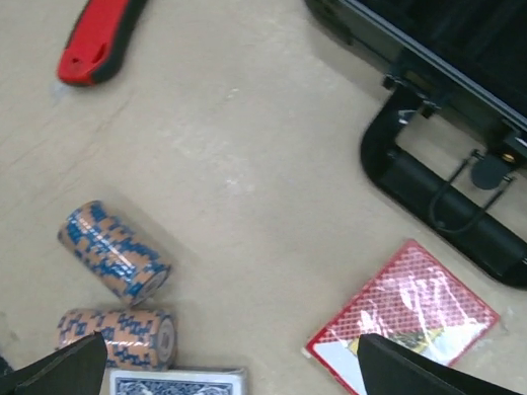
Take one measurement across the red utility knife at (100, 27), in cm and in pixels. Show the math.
Actual size ≈ 3.7 cm
Opposite edges: (78, 18), (129, 40)
Apparent size = √((129 - 78)² + (40 - 18)²) = 56 px
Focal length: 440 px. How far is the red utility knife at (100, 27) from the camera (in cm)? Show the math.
Distance = focal length × actual size / apparent size = 440 × 3.7 / 56 = 29.1 cm
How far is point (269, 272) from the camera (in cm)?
29.1
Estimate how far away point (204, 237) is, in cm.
30.1
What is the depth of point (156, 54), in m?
0.315
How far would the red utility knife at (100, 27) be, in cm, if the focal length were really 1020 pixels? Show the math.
Distance = focal length × actual size / apparent size = 1020 × 3.7 / 56 = 67.4 cm
